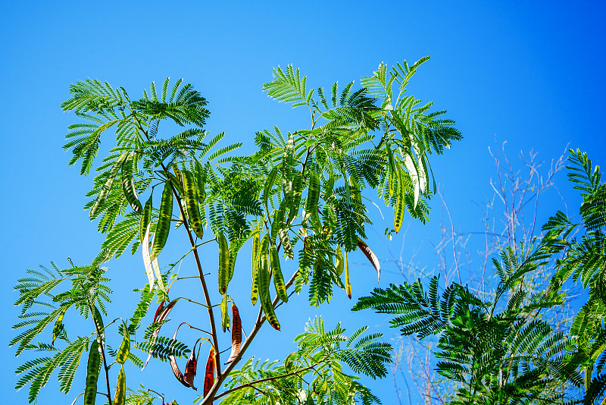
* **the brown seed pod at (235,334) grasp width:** 0.02m
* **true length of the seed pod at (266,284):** 0.16m
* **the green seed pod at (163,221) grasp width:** 0.02m
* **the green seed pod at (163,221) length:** 0.14m
